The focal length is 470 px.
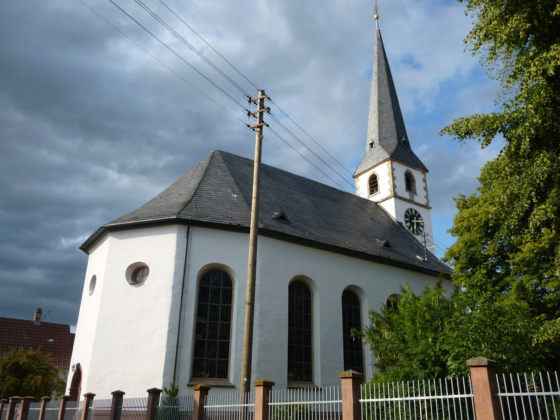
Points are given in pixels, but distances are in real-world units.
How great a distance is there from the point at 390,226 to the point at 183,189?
1188 centimetres

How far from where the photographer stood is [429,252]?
24.8 metres

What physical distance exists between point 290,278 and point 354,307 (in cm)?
329

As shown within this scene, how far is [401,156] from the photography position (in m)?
28.8

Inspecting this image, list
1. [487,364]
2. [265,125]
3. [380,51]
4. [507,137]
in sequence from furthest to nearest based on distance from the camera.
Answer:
[380,51] > [265,125] > [507,137] > [487,364]

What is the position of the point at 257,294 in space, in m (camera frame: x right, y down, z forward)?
(-0.73, 2.76, 15.31)

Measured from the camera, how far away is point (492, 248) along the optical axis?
57.0 feet

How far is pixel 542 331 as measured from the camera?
970 centimetres

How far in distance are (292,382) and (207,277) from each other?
14.4 feet

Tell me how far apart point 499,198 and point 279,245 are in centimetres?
779

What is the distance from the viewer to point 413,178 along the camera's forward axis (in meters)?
29.1

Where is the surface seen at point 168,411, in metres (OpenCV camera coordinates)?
(-2.67, 4.82, 11.16)

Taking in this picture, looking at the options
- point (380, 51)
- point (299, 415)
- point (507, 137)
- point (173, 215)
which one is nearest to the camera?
point (299, 415)

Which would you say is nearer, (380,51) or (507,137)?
(507,137)

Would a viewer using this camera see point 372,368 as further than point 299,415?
Yes

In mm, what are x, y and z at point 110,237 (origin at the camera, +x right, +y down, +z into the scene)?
(-5853, 958, 16102)

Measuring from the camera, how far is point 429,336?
10568mm

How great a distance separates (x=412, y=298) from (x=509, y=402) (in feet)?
18.5

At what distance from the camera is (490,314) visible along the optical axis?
9662 mm

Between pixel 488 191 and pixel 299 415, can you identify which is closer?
pixel 299 415

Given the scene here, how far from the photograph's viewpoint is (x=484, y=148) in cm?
1068

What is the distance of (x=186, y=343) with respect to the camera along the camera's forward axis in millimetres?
14099

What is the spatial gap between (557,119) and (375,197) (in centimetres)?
1865
